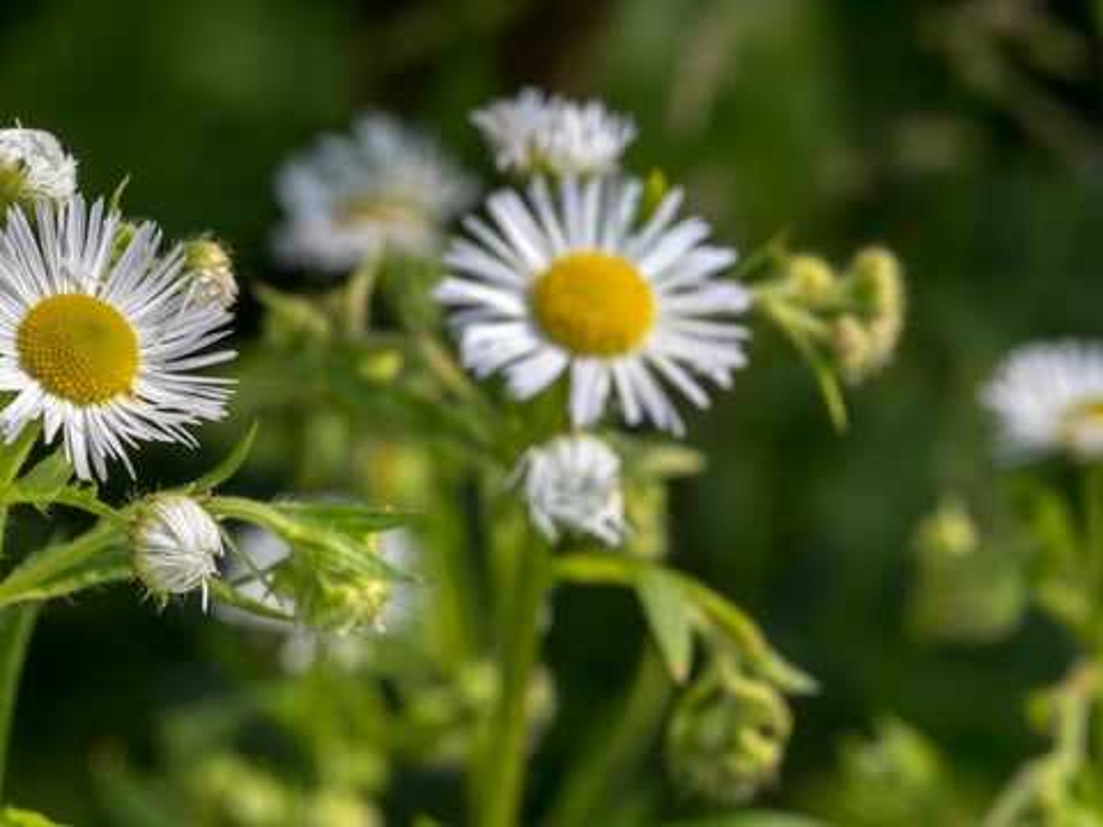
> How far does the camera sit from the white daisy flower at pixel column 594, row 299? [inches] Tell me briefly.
Roughly 8.1 inches from the viewpoint.
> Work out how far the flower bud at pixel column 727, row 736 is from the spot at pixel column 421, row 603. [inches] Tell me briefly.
Somewhere around 1.6 inches.
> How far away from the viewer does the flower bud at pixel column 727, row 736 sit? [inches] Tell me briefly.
Looks like 8.1 inches.
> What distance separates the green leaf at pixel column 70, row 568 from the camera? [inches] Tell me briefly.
About 7.1 inches.
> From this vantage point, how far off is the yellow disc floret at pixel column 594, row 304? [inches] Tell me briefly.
I'd say 8.1 inches.
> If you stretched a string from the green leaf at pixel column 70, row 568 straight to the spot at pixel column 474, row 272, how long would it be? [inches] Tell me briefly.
Just about 1.5 inches.
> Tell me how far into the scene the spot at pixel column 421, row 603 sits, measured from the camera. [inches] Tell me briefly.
9.6 inches, roughly.
